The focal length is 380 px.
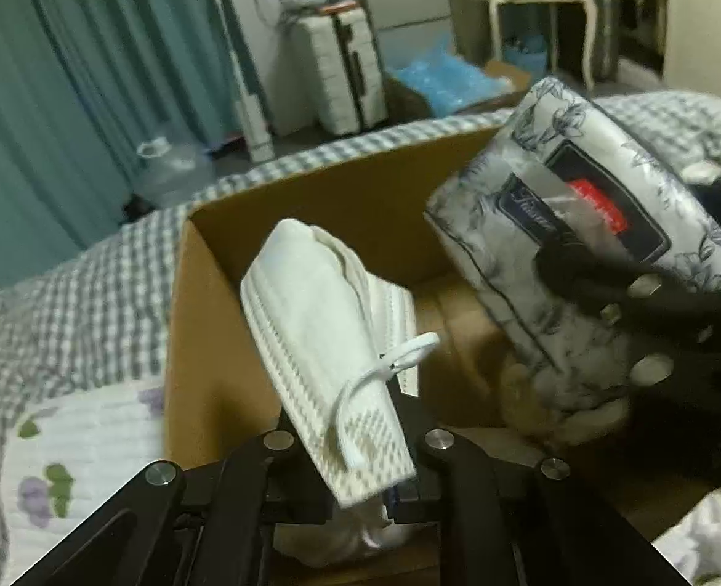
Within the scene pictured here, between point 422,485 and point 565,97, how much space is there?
130 mm

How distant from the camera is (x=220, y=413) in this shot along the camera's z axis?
15.4 centimetres

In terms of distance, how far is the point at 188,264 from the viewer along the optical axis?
164mm

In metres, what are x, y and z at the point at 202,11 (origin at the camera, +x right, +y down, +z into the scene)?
(-0.775, -1.386, 1.379)

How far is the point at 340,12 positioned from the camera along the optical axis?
4.051 feet

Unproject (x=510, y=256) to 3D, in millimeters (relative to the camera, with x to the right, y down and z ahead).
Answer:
(53, -12, 126)

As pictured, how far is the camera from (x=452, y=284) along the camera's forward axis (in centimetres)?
25.3

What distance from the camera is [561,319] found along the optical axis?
0.114 metres

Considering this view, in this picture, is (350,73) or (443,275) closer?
(443,275)

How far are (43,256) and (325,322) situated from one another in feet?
4.718

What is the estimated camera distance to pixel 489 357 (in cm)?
21.7

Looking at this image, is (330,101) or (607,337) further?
(330,101)

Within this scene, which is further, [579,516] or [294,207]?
[294,207]

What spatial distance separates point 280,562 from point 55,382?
0.269 metres

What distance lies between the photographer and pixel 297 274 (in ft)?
0.309

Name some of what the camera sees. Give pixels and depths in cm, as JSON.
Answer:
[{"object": "open cardboard box", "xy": [201, 325], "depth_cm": 16.3}]

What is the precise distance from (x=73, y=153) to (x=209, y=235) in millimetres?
1751

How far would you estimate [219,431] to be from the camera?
14.7 centimetres
